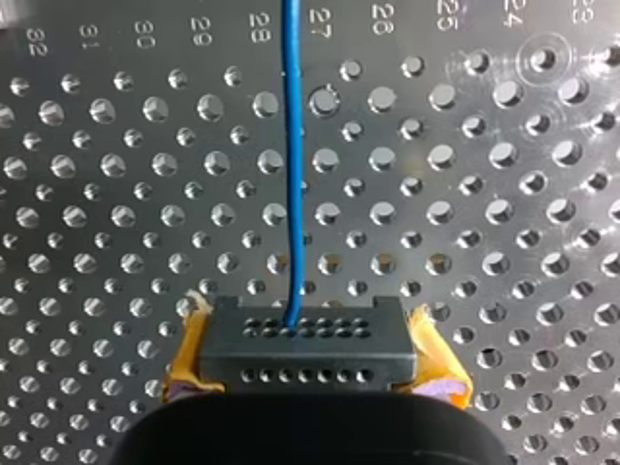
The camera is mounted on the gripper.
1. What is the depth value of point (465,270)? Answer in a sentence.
Point (465,270) sits 21.6 cm from the camera.
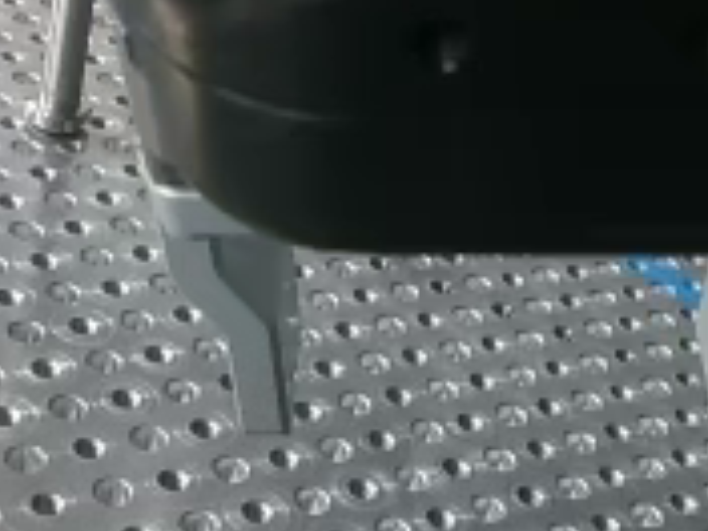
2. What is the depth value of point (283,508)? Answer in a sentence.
Point (283,508) sits 27.4 cm from the camera.
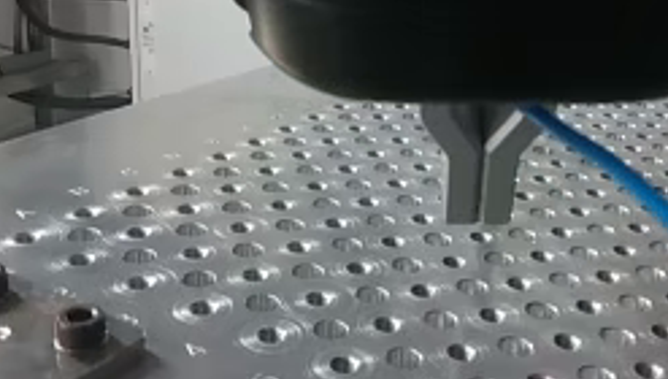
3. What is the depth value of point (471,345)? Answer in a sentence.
Point (471,345) sits 19.6 cm from the camera.
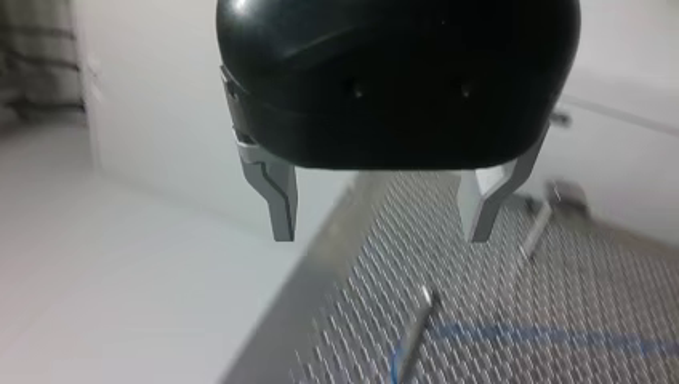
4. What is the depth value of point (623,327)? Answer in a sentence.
Point (623,327) sits 55.1 cm from the camera.
